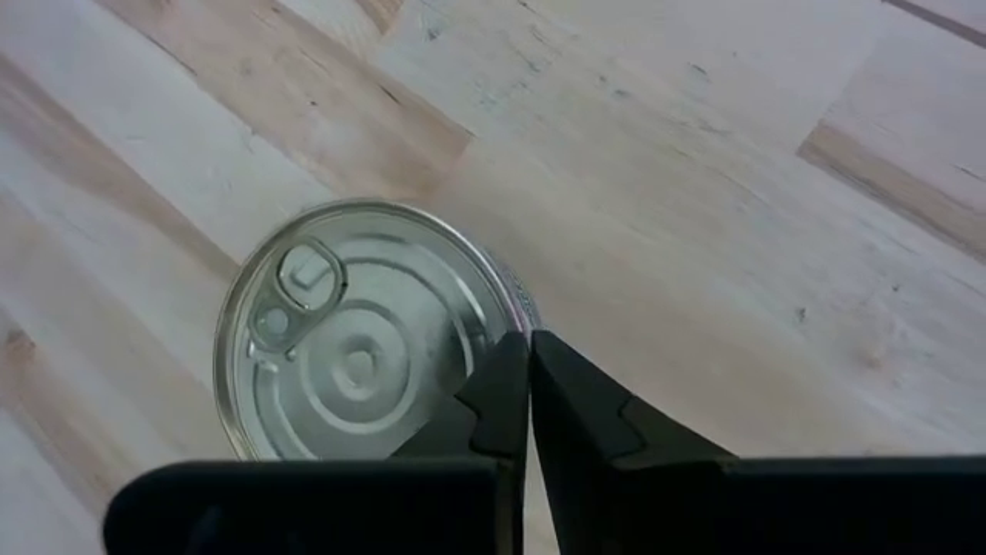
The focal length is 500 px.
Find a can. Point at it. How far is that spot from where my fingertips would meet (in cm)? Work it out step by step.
Where the fingertips would meet: at (538, 359), depth ≈ 10.9 cm
Can: at (372, 306), depth ≈ 13.2 cm
Ahead = object depth - fingertip depth = 13.2 - 10.9 = 2.3 cm
Right of the fingertips ≈ -4.1 cm
Down from the fingertips ≈ -1.0 cm
Distance = sqrt(ahead^2 + right^2 + down^2) = sqrt(2.3^2 + (-4.1)^2 + (-1.0)^2) = 4.8 cm
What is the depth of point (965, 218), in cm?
12.3
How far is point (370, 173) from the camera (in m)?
0.170
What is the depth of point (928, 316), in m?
0.125
